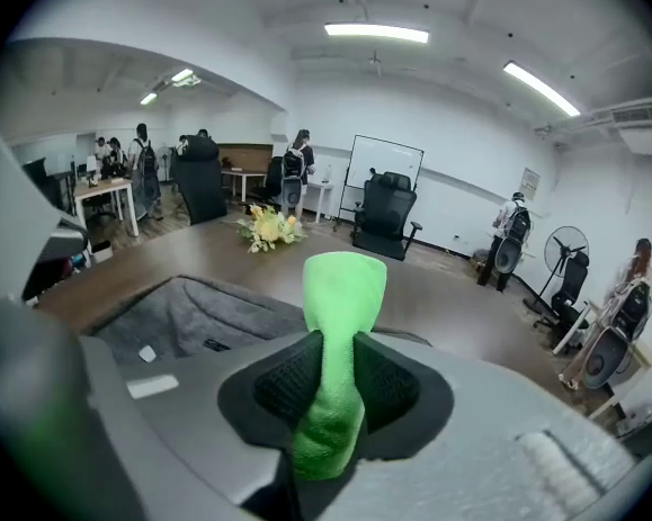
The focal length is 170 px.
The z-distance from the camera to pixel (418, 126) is 2.2 m.
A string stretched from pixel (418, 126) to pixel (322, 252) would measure 3.2 m.
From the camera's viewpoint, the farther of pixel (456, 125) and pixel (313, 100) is pixel (313, 100).
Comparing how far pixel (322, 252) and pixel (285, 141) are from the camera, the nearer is pixel (322, 252).
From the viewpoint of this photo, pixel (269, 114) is 2.9 m away.
